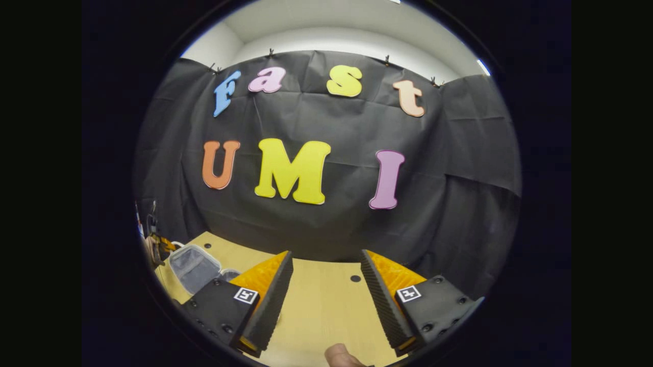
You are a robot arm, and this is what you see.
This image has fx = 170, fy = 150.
Operator: Point x=316, y=108 is how far from the camera? A rough figure will do.
Robot: 71 centimetres
Operator: What distance separates point x=275, y=98 from the camera? A rough figure will do.
Robot: 69 centimetres
Operator: Would you say point x=305, y=245 lies more than 200 centimetres from where the camera is?
Robot: Nope
Operator: Need depth of point x=326, y=321 from the camera. A rough figure will do.
Robot: 45 centimetres
Operator: Let me check the distance from point x=305, y=245 to point x=275, y=98. A rough figure will do.
Robot: 88 centimetres
Operator: Does point x=267, y=118 sit beyond the 200 centimetres mark from the camera?
Robot: Nope
